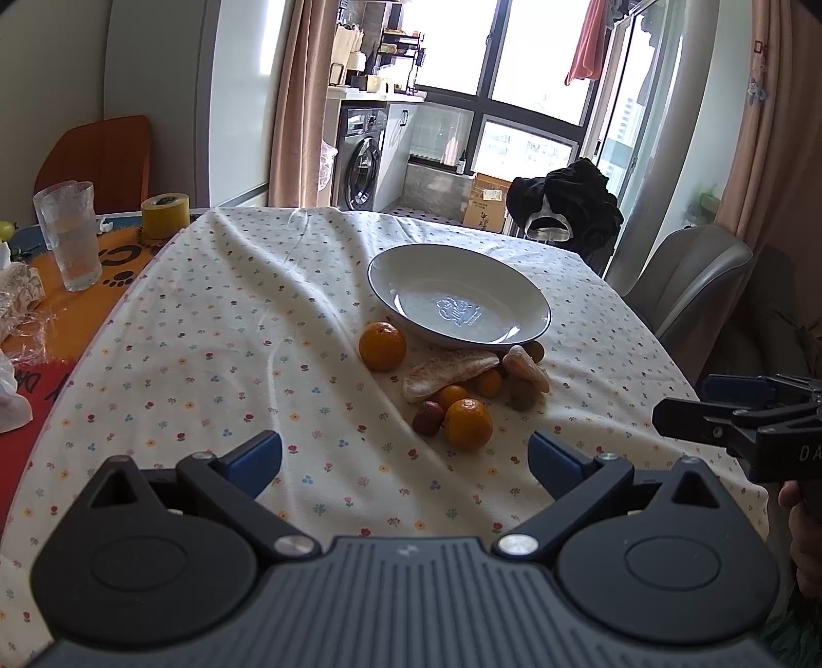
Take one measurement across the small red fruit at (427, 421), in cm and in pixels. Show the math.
Real size ~ 2.8 cm
Edges: (421, 435), (436, 403)
Size in pixels = sqrt((436 - 421)**2 + (435 - 403)**2) = 35 px
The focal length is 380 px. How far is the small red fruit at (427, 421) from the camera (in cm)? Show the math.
Distance = focal length * real size / size in pixels = 380 * 2.8 / 35 = 30.4 cm
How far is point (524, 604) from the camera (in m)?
0.04
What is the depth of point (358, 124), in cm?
169.6
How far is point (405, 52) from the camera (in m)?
2.26
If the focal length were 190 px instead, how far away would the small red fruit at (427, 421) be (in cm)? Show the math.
Distance = focal length * real size / size in pixels = 190 * 2.8 / 35 = 15.2 cm
